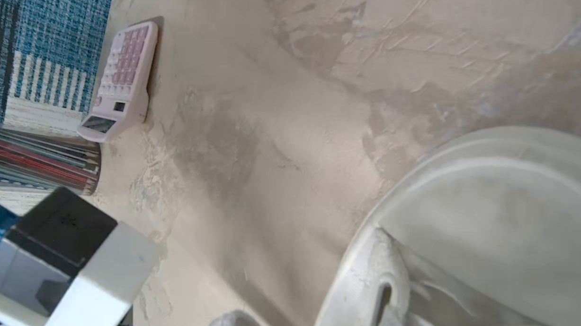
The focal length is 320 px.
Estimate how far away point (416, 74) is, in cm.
16.8
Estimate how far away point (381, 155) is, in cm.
17.8
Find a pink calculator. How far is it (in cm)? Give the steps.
Pixel: (125, 78)
Edge pixels: (103, 142), (152, 20)
Apparent span = sqrt((152 - 103)**2 + (142 - 20)**2) = 131 px
Actual span ~ 14.3 cm
Distance from the camera = focal length * actual span / apparent span = 320 * 14.3 / 131 = 34.9 cm
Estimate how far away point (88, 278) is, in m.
0.103
